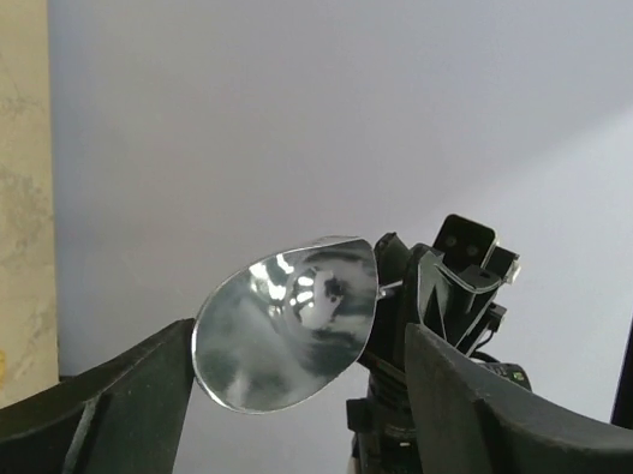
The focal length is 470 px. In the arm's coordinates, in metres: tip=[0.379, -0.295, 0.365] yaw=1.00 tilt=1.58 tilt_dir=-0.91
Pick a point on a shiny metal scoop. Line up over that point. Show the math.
Shiny metal scoop: at (286, 324)
Going straight down, the gripper lands at: (230, 327)
Error right in the picture ≈ -0.020 m, after correcting for the viewing angle (in raw pixels, the point is right of the landing spot)
Error up in the picture ≈ -0.006 m
Picture right, in the arm's axes = (cos(yaw), sin(yaw)) = (cos(1.00), sin(1.00)) = (0.540, 0.841)
Picture up, in the arm's axes = (-sin(yaw), cos(yaw)) = (-0.841, 0.540)
Move = error right × picture right + error up × picture up = -0.020 × (0.540, 0.841) + (-0.006) × (-0.841, 0.540) = (-0.006, -0.020) m
New position = tip + move = (0.379, -0.295) + (-0.006, -0.020) = (0.373, -0.315) m
Distance to move = √((-0.006)² + (-0.020)²) = 0.021 m
Lined up before moving (within 0.02 m)? 0.021 ≥ 0.02, so no
